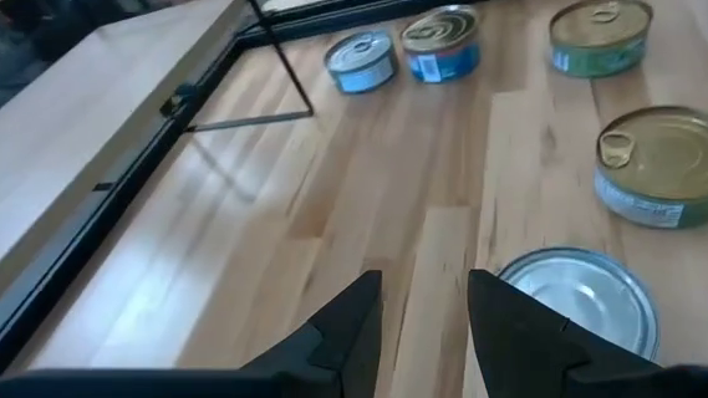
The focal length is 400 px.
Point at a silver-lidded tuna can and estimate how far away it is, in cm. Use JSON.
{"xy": [361, 62], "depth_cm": 44.8}
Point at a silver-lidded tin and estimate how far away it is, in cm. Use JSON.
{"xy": [571, 277], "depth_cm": 22.3}
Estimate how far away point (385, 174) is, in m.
0.370
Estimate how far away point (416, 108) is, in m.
0.418
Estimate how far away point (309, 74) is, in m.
0.538
